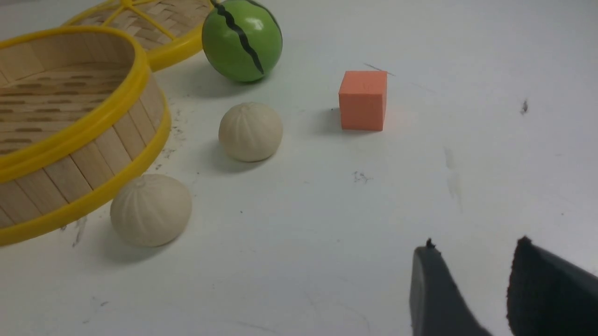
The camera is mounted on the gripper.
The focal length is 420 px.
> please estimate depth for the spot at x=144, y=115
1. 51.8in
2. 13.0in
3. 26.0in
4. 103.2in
2.
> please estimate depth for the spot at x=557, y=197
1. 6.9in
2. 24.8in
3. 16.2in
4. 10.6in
4.
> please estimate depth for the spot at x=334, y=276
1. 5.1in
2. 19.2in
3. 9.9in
3.
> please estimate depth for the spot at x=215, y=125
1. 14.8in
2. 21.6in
1.
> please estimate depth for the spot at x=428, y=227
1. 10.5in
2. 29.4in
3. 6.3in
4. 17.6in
1.
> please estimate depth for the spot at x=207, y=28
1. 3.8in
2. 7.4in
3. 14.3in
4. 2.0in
3.
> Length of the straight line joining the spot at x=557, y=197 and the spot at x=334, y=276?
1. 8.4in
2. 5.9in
2.
